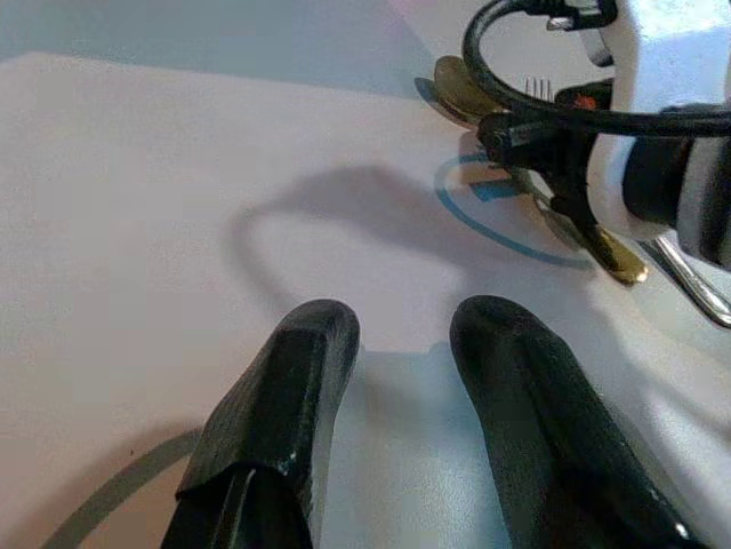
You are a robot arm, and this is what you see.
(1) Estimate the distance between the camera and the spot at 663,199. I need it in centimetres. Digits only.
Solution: 15.3
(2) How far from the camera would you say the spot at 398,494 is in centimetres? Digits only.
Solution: 9.8
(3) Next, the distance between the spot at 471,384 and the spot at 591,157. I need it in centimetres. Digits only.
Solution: 11.4
